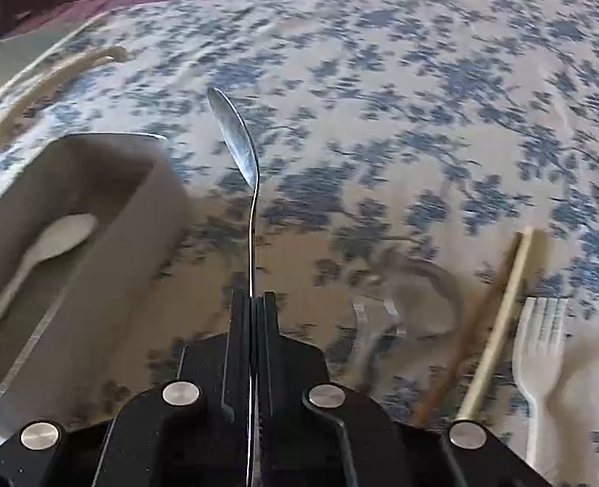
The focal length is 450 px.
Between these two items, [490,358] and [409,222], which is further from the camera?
[409,222]

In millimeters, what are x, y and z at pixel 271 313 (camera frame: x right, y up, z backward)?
(-7, -18, -112)

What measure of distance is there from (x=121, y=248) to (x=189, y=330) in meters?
0.059

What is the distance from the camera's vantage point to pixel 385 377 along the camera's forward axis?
8.11 inches

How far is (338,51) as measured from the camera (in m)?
0.436

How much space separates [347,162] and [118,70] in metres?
0.367

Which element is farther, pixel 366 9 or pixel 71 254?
pixel 366 9

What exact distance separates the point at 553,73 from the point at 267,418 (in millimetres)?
416

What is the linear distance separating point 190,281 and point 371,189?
130 mm

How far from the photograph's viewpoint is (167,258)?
0.915 ft

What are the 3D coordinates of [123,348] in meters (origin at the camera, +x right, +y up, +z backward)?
(-0.098, -0.061, -0.237)

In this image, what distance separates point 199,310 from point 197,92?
10.30 inches

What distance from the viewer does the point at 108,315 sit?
0.753 ft

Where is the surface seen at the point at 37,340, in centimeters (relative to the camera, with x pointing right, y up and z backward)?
(-11.9, -4.8, -18.0)

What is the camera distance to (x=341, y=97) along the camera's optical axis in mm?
371

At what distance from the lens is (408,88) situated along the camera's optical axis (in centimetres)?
36.6

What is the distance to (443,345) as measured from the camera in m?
0.212

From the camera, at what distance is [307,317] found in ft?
0.775

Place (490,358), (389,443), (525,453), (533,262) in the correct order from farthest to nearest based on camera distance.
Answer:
(533,262)
(490,358)
(525,453)
(389,443)

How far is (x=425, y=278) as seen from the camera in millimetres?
239

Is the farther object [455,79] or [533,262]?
[455,79]

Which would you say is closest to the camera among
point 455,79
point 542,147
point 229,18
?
point 542,147

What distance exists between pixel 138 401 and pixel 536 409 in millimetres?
179
